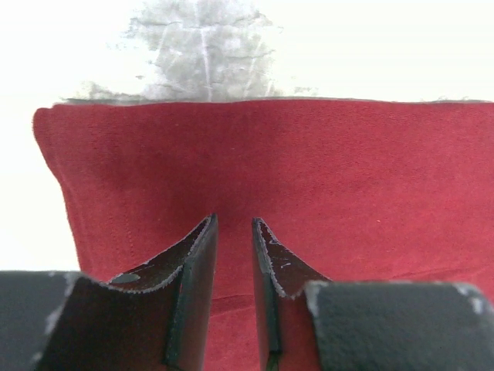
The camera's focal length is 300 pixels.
### Is the maroon cloth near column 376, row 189 on the gripper's right or left side?
right

### how far ahead of the gripper tips is the maroon cloth along its axis
(Unit: m)
around 0.031 m

